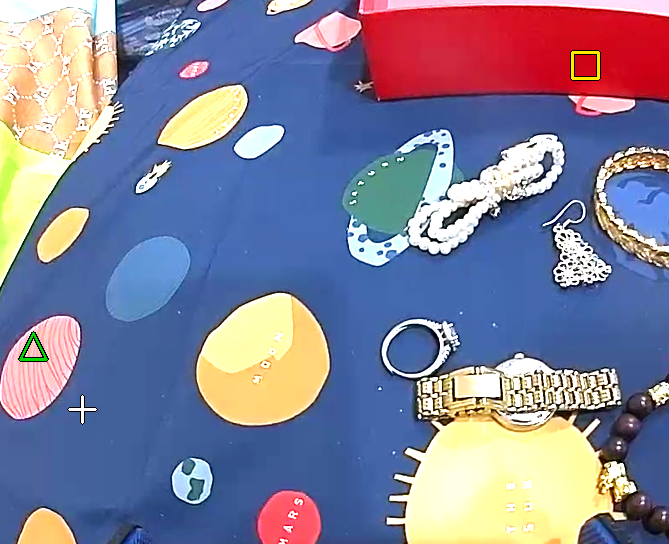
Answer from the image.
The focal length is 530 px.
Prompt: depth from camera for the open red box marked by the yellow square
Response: 8.1 inches

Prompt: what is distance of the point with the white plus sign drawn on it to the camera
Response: 7.0 inches

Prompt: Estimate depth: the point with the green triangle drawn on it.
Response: 8.0 inches

